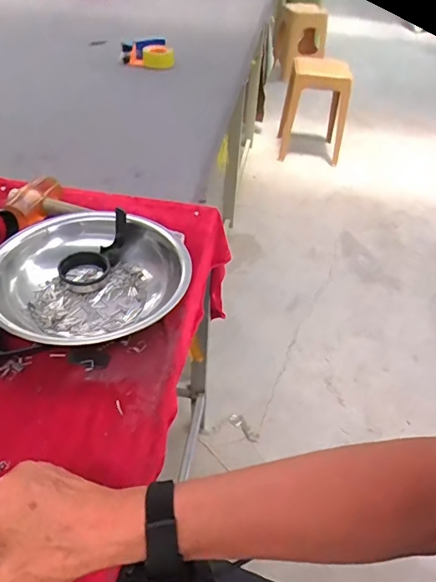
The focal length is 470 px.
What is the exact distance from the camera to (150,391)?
55.3cm

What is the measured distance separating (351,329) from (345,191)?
107.2cm

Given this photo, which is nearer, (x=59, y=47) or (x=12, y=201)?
(x=12, y=201)

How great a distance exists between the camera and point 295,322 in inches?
71.04

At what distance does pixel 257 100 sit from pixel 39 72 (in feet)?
3.690

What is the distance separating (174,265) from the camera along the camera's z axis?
64.2 cm

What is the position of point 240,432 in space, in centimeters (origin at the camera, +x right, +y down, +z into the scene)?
(6.7, 41.1, 135.6)

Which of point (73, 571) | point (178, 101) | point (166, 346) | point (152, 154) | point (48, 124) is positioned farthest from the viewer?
point (48, 124)

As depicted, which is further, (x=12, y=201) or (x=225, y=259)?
(x=225, y=259)

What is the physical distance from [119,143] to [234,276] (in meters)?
0.661

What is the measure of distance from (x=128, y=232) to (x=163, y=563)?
461 millimetres

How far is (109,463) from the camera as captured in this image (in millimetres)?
483

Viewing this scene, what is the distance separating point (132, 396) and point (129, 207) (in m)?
0.380

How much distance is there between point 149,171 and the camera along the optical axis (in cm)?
160.2

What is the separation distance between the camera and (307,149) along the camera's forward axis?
2.759 metres

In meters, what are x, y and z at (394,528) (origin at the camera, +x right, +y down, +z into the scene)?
(0.127, 0.170, 0.335)

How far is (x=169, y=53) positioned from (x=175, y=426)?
3.465ft

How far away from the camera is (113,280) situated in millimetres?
680

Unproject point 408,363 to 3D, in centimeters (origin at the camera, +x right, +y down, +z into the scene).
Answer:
(68.7, 26.1, 168.7)

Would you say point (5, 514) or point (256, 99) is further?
point (256, 99)

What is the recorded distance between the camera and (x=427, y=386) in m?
1.665

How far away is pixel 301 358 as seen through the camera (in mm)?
1540

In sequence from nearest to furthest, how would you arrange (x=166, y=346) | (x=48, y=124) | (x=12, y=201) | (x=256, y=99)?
(x=166, y=346) → (x=12, y=201) → (x=48, y=124) → (x=256, y=99)
